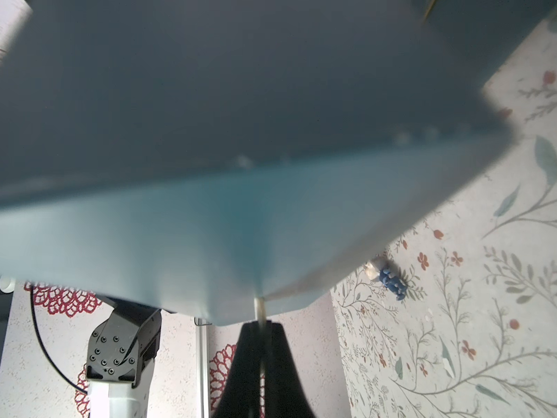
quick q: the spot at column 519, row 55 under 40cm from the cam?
yes
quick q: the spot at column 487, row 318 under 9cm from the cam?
no
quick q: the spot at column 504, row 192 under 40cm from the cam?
yes
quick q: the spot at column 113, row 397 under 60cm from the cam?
yes
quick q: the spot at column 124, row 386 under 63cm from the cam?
yes
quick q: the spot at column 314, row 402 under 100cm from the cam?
yes
